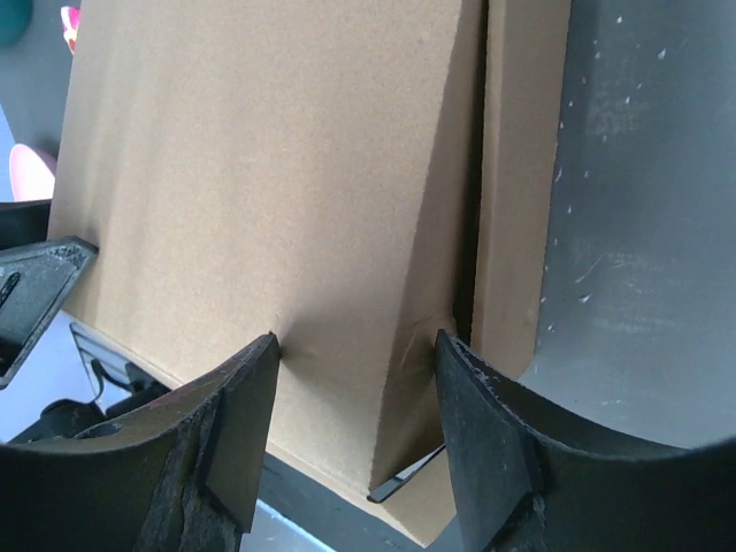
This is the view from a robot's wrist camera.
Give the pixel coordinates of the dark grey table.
<633, 230>
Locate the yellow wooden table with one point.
I don't see a yellow wooden table.
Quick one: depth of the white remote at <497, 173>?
This photo doesn't show any white remote.
